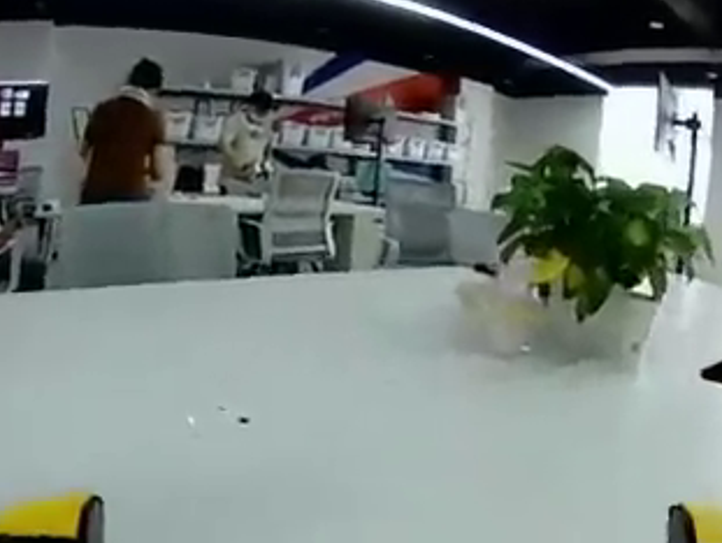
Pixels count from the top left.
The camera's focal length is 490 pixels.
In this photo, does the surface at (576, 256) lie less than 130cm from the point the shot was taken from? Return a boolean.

True

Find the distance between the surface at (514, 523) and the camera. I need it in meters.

0.343m.

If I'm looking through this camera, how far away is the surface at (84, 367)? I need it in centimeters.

55.4cm.

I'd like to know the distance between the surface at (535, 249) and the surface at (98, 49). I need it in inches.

211.8in.

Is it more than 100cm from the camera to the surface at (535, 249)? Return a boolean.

False

